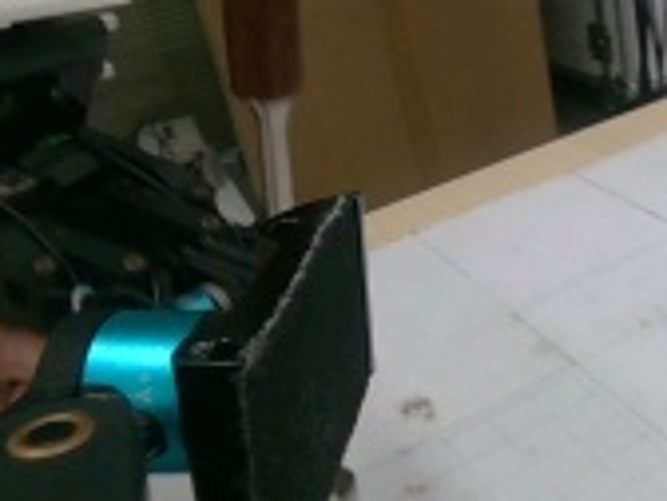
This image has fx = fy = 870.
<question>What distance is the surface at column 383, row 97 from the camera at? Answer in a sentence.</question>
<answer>The camera sees the surface at column 383, row 97 at a depth of 1964 mm.</answer>
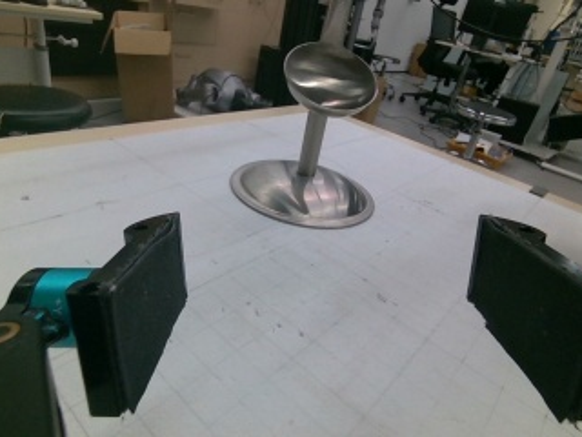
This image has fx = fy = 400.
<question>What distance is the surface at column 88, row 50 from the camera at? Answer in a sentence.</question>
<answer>The camera sees the surface at column 88, row 50 at a depth of 2203 mm.</answer>
